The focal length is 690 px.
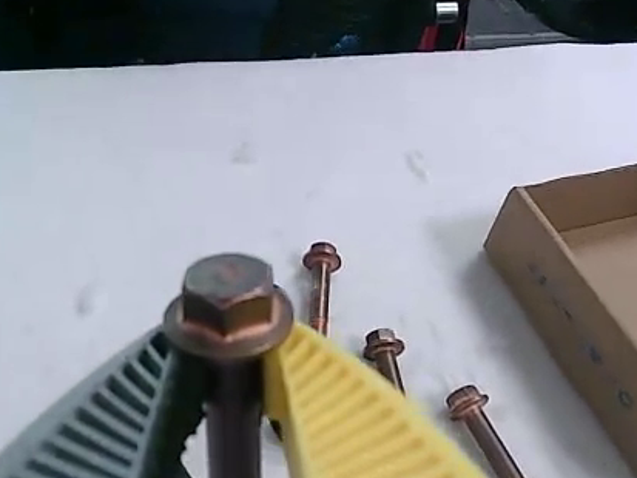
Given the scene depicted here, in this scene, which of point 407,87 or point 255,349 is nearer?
point 255,349

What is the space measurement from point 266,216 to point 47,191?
129mm

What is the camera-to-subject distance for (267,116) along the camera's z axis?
1.528 feet

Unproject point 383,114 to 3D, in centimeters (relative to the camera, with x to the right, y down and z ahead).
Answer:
(4.5, -8.6, 48.4)

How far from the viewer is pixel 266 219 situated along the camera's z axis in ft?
1.326

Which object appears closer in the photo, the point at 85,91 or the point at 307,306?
the point at 307,306

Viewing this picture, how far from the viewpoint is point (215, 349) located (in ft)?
0.375

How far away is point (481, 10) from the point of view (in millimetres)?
2105

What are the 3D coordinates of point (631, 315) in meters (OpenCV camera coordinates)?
(0.167, 0.040, 0.394)

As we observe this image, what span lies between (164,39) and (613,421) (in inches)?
15.24

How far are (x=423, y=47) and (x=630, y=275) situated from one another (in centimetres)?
50.8

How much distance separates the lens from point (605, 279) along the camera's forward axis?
0.408 meters

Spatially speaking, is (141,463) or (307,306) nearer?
(141,463)

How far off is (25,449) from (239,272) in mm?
43

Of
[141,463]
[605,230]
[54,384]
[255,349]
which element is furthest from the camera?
[605,230]

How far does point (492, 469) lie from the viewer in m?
0.325

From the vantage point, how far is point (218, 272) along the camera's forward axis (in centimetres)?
11.8

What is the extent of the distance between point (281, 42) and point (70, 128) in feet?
1.238

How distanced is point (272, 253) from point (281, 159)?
0.254 ft

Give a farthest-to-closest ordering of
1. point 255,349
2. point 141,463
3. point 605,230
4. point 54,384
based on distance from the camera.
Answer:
point 605,230, point 54,384, point 255,349, point 141,463

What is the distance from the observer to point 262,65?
504mm

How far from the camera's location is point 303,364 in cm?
11.2

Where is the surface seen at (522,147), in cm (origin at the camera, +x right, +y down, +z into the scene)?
(13.7, -6.2, 48.1)
